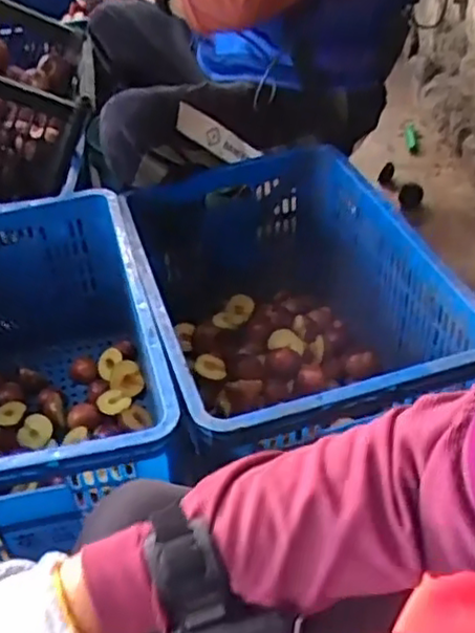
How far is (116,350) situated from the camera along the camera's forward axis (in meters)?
1.249

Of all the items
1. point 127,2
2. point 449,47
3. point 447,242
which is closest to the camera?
point 127,2

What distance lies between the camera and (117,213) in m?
1.110

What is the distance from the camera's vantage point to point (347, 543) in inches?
14.15

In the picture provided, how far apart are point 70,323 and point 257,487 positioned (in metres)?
0.977

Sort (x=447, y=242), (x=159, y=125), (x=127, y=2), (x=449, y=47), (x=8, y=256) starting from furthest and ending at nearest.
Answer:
(x=449, y=47) > (x=447, y=242) > (x=127, y=2) > (x=8, y=256) > (x=159, y=125)

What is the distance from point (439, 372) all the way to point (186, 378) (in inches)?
11.13

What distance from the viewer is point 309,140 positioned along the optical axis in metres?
1.209

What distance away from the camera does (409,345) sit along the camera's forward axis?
106.6cm

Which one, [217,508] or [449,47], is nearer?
[217,508]

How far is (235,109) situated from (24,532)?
70.4 centimetres

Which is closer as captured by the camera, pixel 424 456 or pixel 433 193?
pixel 424 456

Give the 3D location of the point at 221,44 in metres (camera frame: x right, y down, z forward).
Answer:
(-0.030, -0.470, 1.248)

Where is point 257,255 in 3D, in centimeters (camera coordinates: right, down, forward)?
(3.6, -11.5, 134.3)

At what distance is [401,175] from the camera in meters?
1.649

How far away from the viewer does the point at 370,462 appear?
362mm

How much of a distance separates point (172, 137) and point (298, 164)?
9.04 inches

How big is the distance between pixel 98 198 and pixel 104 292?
204 millimetres

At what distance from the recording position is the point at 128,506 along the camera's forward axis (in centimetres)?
52.8

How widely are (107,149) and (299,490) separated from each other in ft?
2.739

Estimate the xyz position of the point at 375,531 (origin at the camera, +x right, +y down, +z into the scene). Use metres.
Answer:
(0.071, 0.111, 0.359)

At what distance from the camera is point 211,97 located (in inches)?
43.04
